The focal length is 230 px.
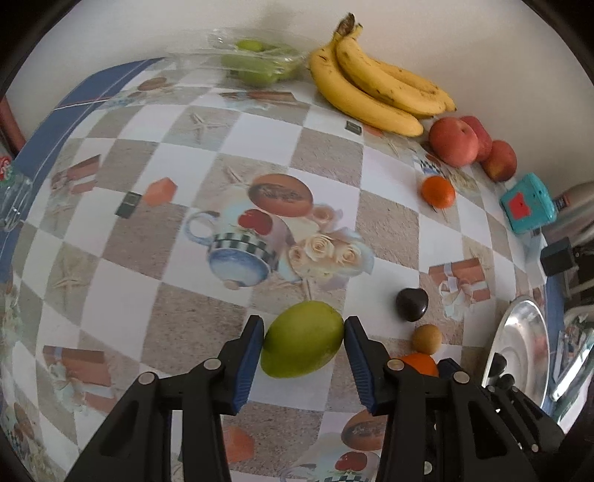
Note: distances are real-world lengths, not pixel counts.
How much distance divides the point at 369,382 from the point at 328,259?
10.8 cm

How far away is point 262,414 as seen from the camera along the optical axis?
12.6 cm

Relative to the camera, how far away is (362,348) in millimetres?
93

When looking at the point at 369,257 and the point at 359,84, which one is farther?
the point at 359,84

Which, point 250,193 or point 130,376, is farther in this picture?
point 250,193

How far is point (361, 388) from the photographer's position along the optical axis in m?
0.081

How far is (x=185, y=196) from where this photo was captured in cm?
16.4

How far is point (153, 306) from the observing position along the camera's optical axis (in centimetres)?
13.4

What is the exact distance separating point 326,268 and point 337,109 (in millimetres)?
210

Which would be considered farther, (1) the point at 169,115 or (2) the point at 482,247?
(2) the point at 482,247

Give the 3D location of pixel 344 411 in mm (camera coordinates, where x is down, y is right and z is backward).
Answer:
(109, 31, -137)

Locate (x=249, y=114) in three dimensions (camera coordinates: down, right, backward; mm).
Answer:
(-156, -55, -203)

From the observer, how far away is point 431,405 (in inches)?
2.44

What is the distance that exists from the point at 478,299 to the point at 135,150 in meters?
0.393

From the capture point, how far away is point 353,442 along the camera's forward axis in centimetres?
12.8

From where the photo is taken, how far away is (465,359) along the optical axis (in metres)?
0.167

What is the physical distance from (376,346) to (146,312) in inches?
5.84
